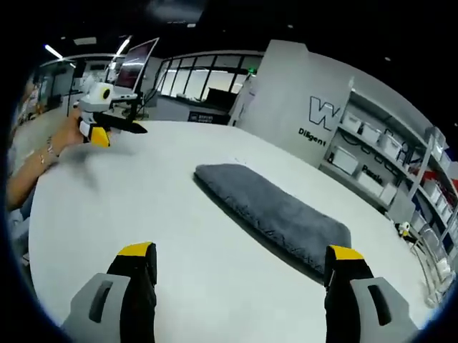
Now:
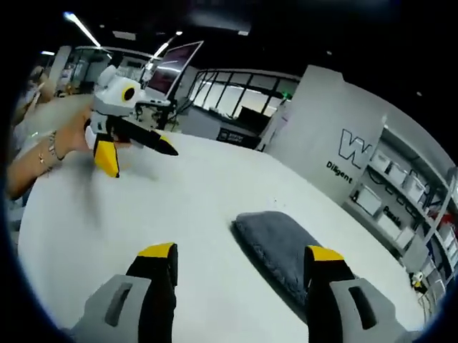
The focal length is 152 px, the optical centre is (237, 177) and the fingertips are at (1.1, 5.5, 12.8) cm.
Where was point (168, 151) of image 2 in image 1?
[140, 131]
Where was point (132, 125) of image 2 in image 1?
[111, 116]
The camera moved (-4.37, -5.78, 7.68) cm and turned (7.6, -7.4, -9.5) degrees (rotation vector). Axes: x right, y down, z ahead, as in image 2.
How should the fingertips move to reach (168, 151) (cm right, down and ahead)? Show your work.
Match in image 1: (140, 131)
Lens distortion: too large to triangulate
Estimated depth ≈ 26.2 cm
Right of the camera ≈ -12.9 cm
Down from the camera ≈ -4.9 cm
From the fingertips = (right, down, depth) - fingertips = (-12.9, -4.9, 26.2) - (1.1, 5.5, 12.8) = (-14.0, -10.4, 13.4) cm
Between the fingers? no
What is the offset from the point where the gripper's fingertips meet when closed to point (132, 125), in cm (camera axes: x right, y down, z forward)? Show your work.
Match in image 1: (111, 116)
Lens distortion: too large to triangulate
Estimated depth ≈ 21.4 cm
Right of the camera ≈ -19.0 cm
Down from the camera ≈ -9.6 cm
From the fingertips = (right, down, depth) - fingertips = (-19.0, -9.6, 21.4) - (1.1, 5.5, 12.8) = (-20.1, -15.1, 8.6) cm
Between the fingers? no
